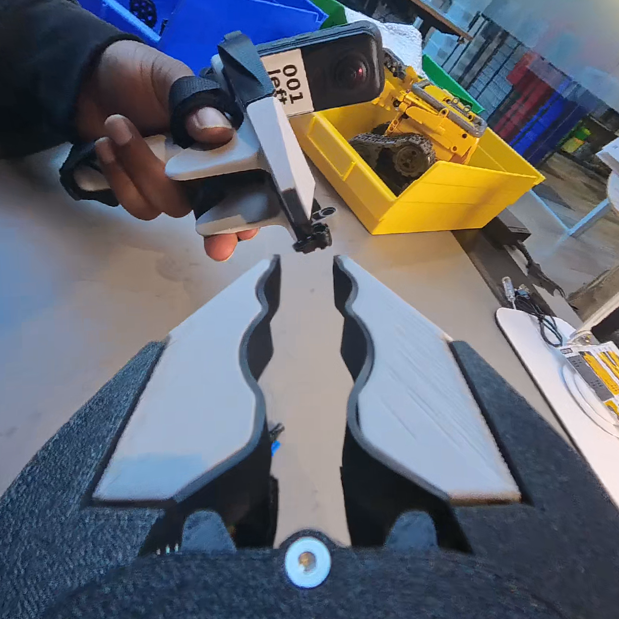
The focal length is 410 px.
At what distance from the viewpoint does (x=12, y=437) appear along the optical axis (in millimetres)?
169

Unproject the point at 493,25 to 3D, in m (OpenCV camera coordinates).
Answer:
(2.223, -3.451, 4.819)

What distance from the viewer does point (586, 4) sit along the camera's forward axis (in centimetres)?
390.6

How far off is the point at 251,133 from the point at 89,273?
0.130 meters

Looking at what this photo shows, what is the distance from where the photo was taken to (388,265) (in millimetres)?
404

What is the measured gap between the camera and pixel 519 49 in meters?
4.643

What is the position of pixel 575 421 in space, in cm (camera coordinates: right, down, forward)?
(24.7, 10.4, 37.9)

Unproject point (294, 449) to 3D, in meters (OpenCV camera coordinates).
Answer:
(-0.008, 0.077, 0.228)

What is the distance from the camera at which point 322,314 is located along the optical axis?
1.019ft

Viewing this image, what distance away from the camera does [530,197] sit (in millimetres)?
4083

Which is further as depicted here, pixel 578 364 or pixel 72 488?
pixel 578 364

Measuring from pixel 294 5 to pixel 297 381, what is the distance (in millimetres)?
551

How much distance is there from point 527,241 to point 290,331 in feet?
10.754

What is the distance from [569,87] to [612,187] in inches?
195.59

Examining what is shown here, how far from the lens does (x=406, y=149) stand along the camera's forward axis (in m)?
0.447

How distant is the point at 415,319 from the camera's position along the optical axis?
4.02 inches

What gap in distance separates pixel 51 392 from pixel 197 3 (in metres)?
0.344

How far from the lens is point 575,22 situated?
399.1cm

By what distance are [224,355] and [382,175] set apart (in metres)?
0.444
